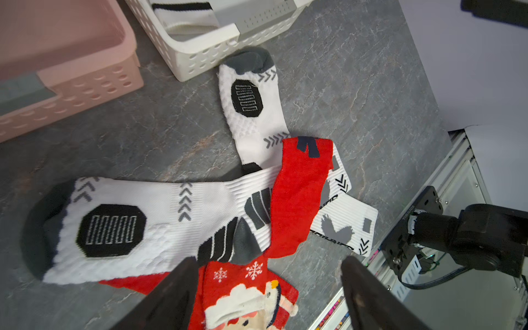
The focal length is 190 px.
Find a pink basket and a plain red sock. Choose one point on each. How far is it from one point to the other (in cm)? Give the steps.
Pink basket: pixel (72, 43), depth ~ 18.9 cm
Plain red sock: pixel (307, 153), depth ~ 25.3 cm
Offset in the image plane ~ 27.3 cm
Depth offset = 25.3 - 18.9 = 6.4 cm
Straight-line distance = sqrt(offset in the image plane**2 + depth offset**2) = sqrt(27.3**2 + 6.4**2) = 28.0 cm
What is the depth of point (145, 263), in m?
0.182
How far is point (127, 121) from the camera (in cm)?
20.6
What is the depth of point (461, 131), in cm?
49.7
